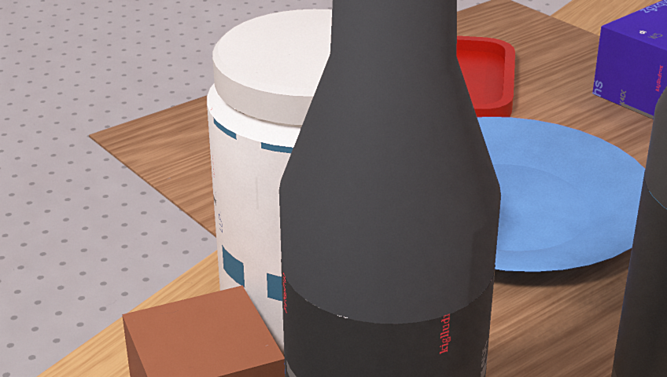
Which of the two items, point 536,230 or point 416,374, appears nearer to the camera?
point 416,374

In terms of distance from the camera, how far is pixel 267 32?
0.41 metres

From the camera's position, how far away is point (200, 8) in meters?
2.51

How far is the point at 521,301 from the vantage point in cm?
48.4

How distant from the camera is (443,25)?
267mm

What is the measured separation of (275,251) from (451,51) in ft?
0.50

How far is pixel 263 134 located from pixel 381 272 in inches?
4.56

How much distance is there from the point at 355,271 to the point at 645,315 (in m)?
0.12

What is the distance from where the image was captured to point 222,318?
1.323ft

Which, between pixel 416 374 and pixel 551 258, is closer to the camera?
pixel 416 374

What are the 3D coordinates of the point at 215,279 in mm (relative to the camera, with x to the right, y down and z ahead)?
(-53, 41, 501)

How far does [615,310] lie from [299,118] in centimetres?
18.2

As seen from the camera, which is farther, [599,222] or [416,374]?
[599,222]

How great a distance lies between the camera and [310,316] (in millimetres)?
300

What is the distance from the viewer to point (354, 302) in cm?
28.8

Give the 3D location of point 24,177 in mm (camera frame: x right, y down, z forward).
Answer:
(-518, -18, 1879)

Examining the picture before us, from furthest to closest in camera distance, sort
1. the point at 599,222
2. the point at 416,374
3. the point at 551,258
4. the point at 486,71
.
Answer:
the point at 486,71
the point at 599,222
the point at 551,258
the point at 416,374

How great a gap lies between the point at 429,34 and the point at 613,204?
0.29 meters

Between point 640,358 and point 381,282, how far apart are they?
123mm

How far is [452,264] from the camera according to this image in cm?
28.5

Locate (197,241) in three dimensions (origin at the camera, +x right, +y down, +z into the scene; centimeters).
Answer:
(-20.8, 8.1, 171.5)

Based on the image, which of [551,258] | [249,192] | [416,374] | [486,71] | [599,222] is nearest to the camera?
[416,374]

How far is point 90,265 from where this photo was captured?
1663mm
